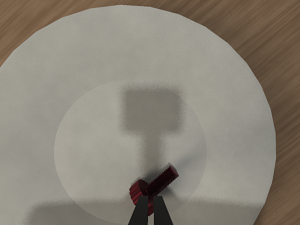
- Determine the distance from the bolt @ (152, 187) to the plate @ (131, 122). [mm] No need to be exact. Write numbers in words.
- fifty-eight millimetres
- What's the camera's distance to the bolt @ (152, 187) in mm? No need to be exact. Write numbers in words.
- one hundred fifty-three millimetres
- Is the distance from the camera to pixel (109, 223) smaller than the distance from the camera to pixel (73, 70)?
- no
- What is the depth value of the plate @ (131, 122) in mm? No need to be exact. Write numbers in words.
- one hundred sixty-one millimetres
